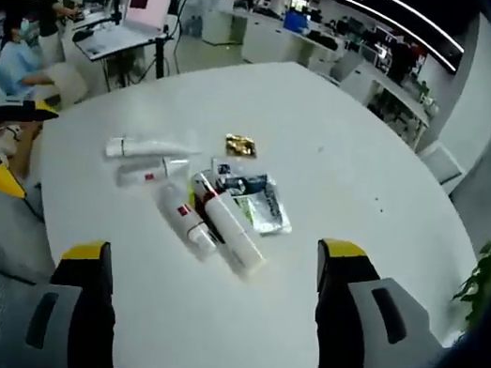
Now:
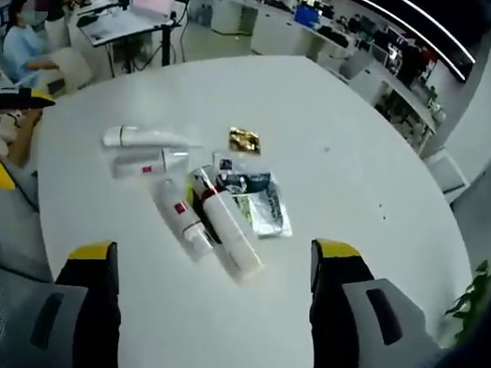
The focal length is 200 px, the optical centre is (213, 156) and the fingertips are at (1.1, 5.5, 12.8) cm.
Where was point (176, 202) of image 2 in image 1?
[179, 205]
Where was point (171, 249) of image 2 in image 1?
[175, 250]
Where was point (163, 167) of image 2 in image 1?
[165, 173]
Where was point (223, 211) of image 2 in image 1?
[224, 212]
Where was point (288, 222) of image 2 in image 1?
[287, 220]
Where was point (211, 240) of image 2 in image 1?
[215, 240]
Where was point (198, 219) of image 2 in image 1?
[201, 220]
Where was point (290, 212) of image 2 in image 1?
[288, 211]
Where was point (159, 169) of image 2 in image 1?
[160, 176]
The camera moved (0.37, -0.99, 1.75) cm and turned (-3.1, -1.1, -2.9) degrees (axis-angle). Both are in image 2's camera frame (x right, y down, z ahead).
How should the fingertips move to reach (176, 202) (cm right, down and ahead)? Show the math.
In image 1: (179, 205)
Lens distortion: small
Corrected for the turn = (179, 205) rotated by (3.1, 1.1, 2.9) degrees = (181, 192)
Shift in y = 192 - 202 = -10 px
Pixels from centre = 192 - 156 = 36 px
Depth = (focal length * move down - pixels from centre * move ahead) / shift = (200 * (-0.99) - 36 * 1.75) / (-10) = (-198 - 63) / (-10) = -261 / (-10) = 26.1 cm
Right of the camera ≈ -4.9 cm
Down from the camera ≈ 6.2 cm
From the fingertips = (right, down, depth) - fingertips = (-4.9, 6.2, 26.1) - (1.1, 5.5, 12.8) = (-6.0, 0.7, 13.3) cm
If I closed now, would that point be between the fingertips? no
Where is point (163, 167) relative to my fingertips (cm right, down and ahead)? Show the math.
In image 1: (165, 173)
Lens distortion: small
Corrected for the turn = (165, 173) rotated by (3.1, 1.1, 2.9) degrees = (169, 160)
Shift in y = 160 - 167 = -7 px, too small to triangulate
Depth by eye ≈ 32.1 cm
Right of the camera ≈ -8.2 cm
Down from the camera ≈ 1.8 cm
From the fingertips = (right, down, depth) - fingertips = (-8.2, 1.8, 32.1) - (1.1, 5.5, 12.8) = (-9.3, -3.7, 19.3) cm
If I closed now, would that point be between the fingertips? no
